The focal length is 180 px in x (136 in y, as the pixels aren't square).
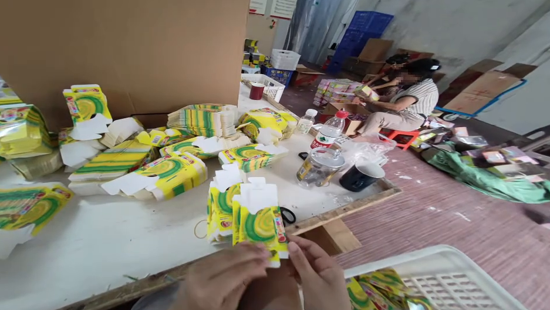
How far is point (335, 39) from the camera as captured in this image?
15.959 ft

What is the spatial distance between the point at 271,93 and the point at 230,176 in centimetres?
125.0

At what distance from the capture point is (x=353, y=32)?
12.226ft

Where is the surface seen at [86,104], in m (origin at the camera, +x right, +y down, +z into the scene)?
(-0.454, -0.161, 0.368)

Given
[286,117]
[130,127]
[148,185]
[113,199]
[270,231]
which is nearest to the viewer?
[270,231]

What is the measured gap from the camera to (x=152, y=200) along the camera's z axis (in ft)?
1.33

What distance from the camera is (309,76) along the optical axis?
11.118ft

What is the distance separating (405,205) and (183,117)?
1653 millimetres

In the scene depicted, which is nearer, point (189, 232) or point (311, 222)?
point (189, 232)

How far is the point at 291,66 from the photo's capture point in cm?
265.2

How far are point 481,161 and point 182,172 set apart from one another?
103.63 inches

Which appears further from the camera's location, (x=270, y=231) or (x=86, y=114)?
(x=86, y=114)

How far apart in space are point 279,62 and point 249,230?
10.103 ft

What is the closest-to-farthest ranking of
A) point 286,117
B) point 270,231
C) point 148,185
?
point 270,231
point 148,185
point 286,117

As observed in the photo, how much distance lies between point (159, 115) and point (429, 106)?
2084 mm

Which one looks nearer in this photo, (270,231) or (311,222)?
(270,231)

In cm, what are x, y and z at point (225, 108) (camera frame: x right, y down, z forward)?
(-15.1, -18.8, 52.7)

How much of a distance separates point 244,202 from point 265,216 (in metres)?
0.05

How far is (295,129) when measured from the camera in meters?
0.77

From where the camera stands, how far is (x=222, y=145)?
1.581 ft

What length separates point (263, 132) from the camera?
1.858 ft

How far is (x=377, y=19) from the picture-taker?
367.0 centimetres

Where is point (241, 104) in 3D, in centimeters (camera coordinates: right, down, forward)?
(-18.9, -38.0, 98.8)
